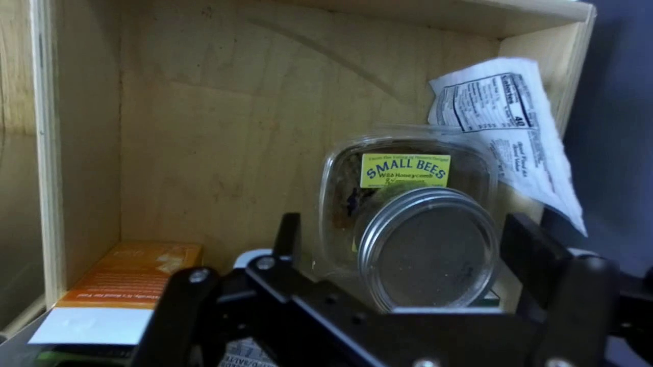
<question>how far away is the honeycomb box at pixel (408, 143) from the camera in this shot</question>
<answer>27.4 centimetres.</answer>
<question>Which is the closer of the two, pixel (505, 334) or the white packet at pixel (485, 102)?</question>
<answer>Pixel (505, 334).</answer>
<question>Depth to the orange box at pixel (133, 265), please.</question>
<answer>27.5 centimetres.</answer>
